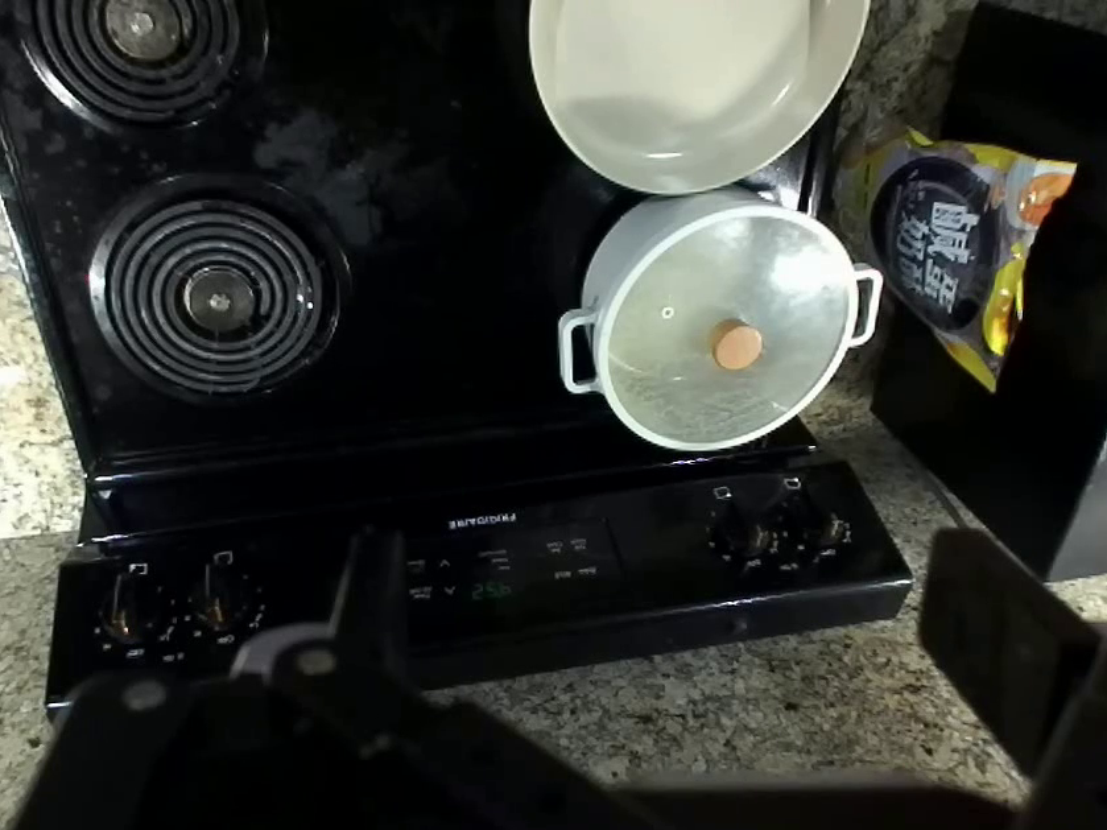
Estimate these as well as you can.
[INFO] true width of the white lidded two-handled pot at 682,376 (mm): 244
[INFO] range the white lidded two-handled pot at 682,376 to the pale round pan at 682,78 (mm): 254
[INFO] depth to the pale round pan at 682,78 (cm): 81.8
